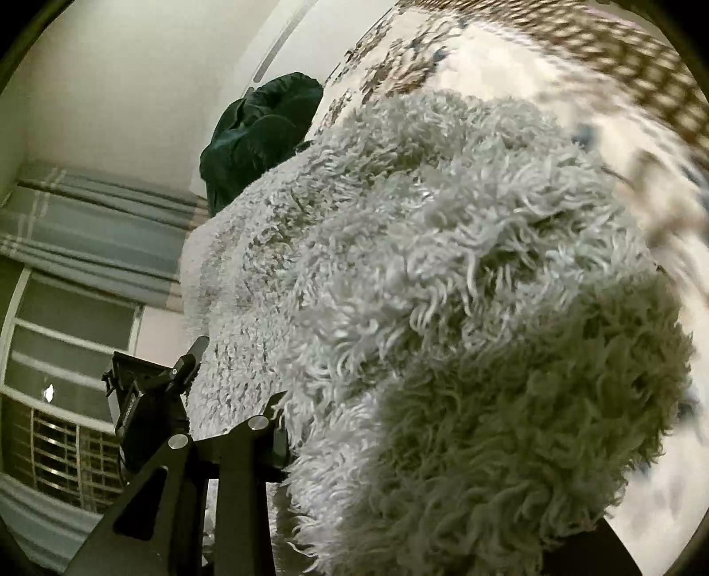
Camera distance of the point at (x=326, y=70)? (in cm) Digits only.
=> 128.9
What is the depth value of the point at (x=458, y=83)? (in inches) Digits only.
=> 13.6
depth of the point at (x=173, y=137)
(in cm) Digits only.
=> 149.6
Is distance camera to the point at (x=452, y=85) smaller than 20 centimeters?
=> no
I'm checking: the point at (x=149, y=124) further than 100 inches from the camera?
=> no
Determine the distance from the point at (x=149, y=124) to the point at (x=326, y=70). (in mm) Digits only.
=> 1412
